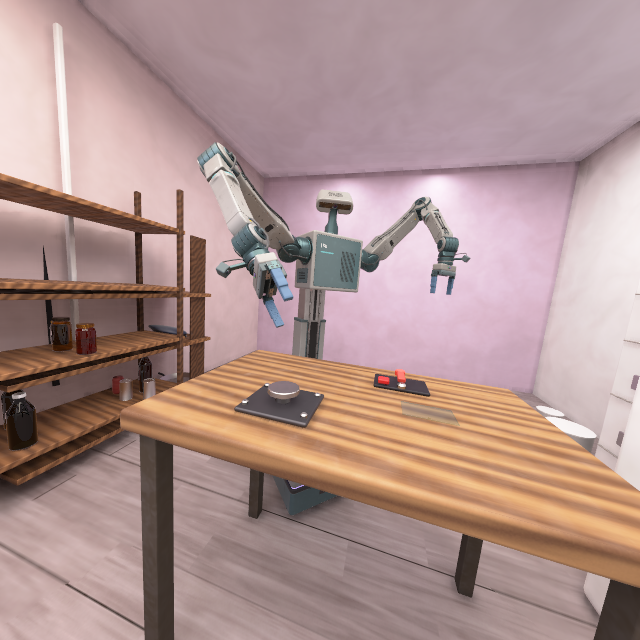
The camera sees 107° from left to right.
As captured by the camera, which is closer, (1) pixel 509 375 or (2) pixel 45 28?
(2) pixel 45 28

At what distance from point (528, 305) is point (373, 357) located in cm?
199.3

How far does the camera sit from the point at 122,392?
62.23 inches

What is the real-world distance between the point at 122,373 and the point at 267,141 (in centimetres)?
278.6

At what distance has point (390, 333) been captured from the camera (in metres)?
3.350

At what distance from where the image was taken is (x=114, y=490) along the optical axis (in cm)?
120.1

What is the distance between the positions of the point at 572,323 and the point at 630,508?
119.07 inches

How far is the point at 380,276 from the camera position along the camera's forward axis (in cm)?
330.5

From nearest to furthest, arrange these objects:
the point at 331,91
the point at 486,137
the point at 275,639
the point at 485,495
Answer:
1. the point at 485,495
2. the point at 275,639
3. the point at 331,91
4. the point at 486,137

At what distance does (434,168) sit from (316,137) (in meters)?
1.552

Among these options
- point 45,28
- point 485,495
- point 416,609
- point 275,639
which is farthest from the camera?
point 45,28

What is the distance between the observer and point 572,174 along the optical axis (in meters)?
2.636

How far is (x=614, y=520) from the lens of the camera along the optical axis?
340mm

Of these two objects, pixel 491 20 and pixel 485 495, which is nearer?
pixel 485 495

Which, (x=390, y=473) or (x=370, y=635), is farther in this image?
(x=370, y=635)

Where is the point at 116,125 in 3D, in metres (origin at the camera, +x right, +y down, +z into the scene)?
(-1.463, -1.398, 1.691)

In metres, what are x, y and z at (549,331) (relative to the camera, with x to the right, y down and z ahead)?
(2.718, 0.136, 2.786)

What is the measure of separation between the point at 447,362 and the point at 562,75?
2.764 m

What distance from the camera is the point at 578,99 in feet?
6.040

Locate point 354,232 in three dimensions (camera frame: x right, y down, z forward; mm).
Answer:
(489, -1241, 3336)

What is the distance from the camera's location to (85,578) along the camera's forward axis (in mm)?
849

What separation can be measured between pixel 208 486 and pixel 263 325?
9.043 ft

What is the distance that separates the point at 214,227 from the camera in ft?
8.942
